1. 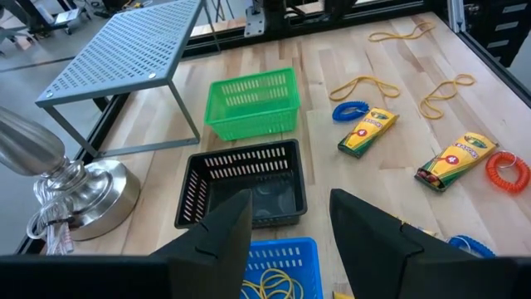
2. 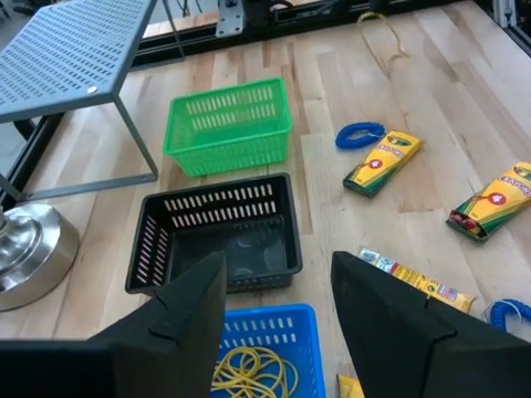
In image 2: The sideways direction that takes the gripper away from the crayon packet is left.
